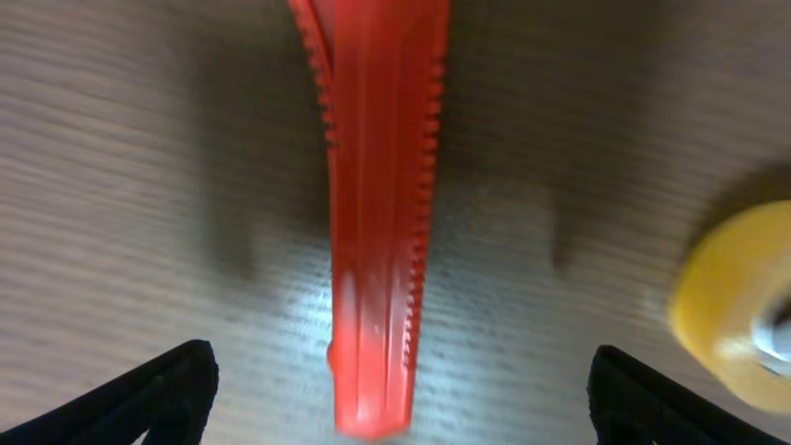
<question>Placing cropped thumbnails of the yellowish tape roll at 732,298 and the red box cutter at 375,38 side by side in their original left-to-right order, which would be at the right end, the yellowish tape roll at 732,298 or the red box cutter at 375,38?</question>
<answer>The yellowish tape roll.</answer>
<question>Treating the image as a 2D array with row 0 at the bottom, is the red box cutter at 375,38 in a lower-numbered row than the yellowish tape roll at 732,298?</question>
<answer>No.</answer>
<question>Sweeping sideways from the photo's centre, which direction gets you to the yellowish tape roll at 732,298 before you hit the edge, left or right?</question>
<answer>Right.</answer>
